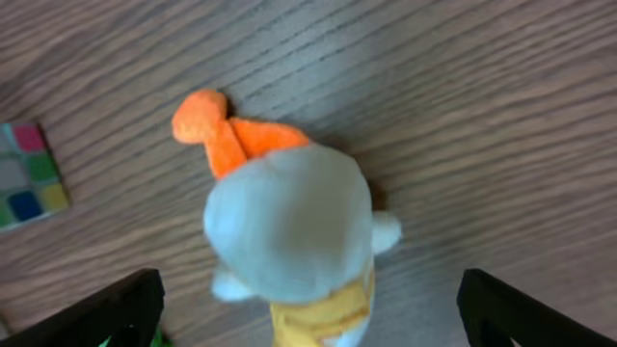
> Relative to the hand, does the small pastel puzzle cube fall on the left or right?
left
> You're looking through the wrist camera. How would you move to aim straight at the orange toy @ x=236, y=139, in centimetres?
left 4 cm, up 2 cm
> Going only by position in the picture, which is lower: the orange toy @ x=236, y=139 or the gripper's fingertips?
the gripper's fingertips
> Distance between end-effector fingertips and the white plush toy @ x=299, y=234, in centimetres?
approximately 3 cm
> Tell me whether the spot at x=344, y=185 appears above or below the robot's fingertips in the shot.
above
